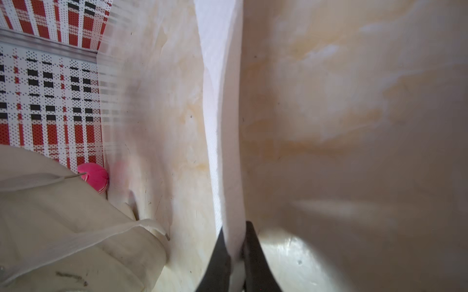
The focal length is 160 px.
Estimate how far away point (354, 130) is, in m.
0.073
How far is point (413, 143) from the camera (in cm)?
6.0
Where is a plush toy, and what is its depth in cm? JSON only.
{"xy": [96, 177], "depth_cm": 53.2}
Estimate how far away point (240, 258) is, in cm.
7.5
